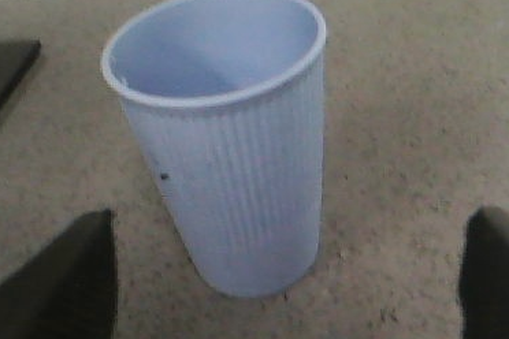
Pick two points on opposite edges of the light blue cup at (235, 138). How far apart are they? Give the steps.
True span ≈ 6.9 cm
Edge pixels: (154, 178), (323, 97)
Span in the image = √((323 - 154)² + (178 - 97)²) = 187 px
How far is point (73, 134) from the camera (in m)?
0.393
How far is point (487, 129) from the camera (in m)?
0.354
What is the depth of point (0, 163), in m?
0.377
